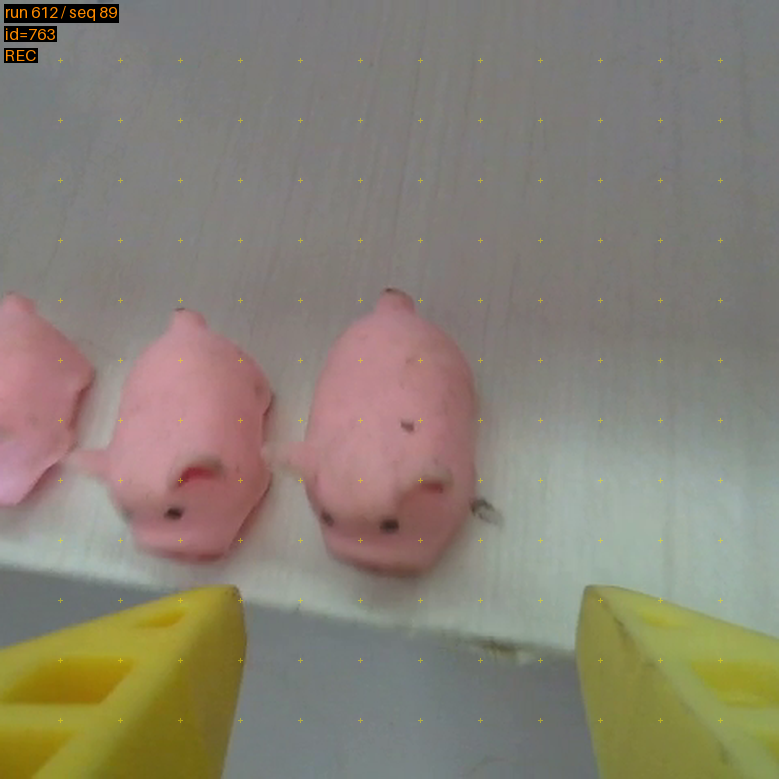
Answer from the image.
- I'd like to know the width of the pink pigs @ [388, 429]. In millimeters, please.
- 33 mm
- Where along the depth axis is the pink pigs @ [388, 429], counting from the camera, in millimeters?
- 105 mm
